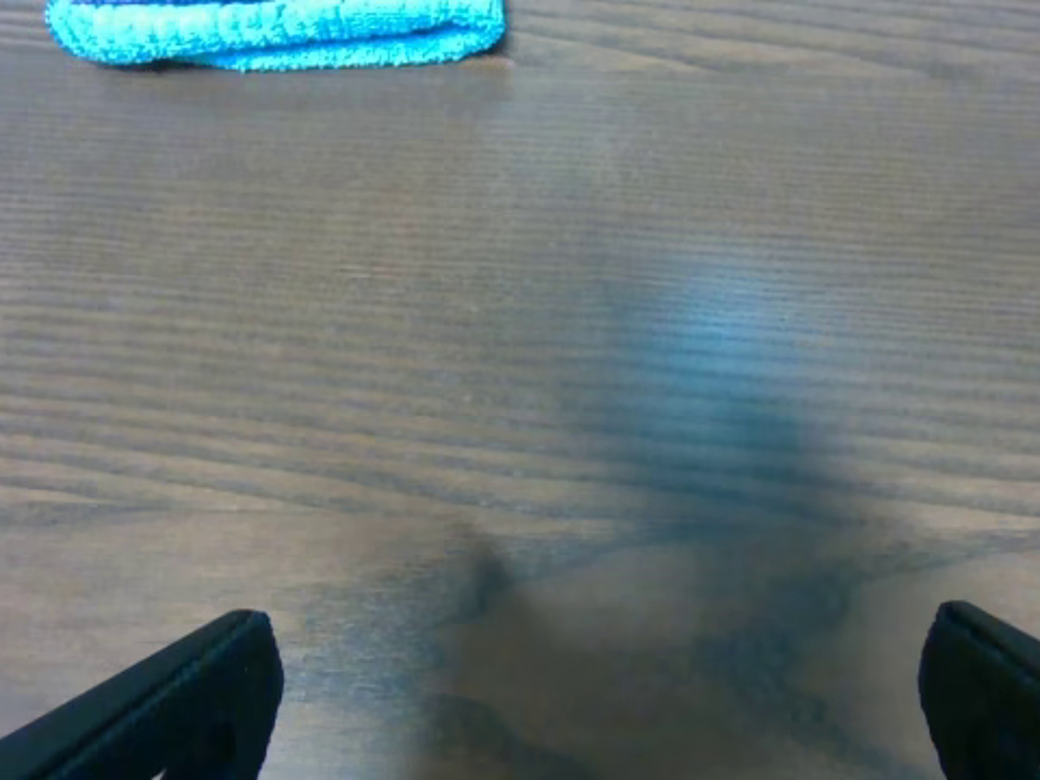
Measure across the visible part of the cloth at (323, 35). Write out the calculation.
True size ≈ 15.9 cm
Opposite edges: (55, 35), (501, 35)
Apparent size = 501 - 55 = 446 px
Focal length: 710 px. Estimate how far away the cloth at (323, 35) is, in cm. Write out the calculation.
Depth = focal length * true size / apparent size = 710 * 15.9 / 446 = 25.3 cm
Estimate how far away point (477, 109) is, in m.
0.258
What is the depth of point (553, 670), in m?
0.167
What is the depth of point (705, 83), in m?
0.266
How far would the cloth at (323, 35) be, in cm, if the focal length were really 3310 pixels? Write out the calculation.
Depth = focal length * true size / apparent size = 3310 * 15.9 / 446 = 118.0 cm
